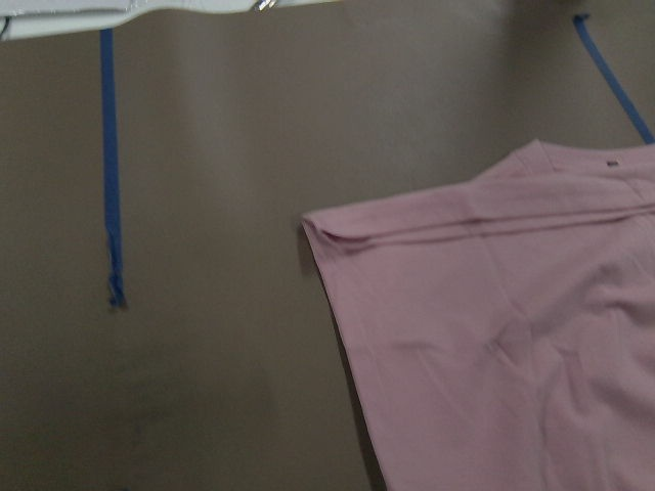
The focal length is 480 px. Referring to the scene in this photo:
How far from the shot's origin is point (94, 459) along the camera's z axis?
253 millimetres

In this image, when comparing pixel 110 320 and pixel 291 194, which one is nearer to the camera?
pixel 110 320

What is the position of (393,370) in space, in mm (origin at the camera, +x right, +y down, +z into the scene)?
(38, 72, 280)

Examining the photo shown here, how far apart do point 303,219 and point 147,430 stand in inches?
6.18

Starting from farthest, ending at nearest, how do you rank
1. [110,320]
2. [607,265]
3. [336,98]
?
[336,98]
[607,265]
[110,320]

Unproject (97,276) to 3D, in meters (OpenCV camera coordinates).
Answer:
(-0.144, 0.018, 0.297)

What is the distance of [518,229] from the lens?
32.4 cm

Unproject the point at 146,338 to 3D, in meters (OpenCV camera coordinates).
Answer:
(-0.107, 0.053, 0.282)

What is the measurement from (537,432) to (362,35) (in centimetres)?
32.3

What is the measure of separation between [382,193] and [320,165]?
0.049 metres

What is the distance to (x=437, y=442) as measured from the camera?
0.264 m

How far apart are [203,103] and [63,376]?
0.690 ft

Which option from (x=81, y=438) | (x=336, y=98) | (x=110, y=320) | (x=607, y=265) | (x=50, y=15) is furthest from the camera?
(x=50, y=15)

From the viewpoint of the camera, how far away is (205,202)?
12.72 inches

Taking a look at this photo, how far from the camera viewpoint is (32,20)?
1.752ft

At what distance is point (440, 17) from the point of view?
1.350 feet

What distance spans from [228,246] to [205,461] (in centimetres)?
12.8

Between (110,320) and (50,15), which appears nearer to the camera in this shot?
(110,320)

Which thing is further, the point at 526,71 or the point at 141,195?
the point at 526,71

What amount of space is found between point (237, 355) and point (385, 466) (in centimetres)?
10.3

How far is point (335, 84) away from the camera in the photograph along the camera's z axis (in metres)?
0.374

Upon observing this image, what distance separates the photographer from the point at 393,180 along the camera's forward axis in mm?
337

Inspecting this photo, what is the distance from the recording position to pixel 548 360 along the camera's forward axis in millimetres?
286
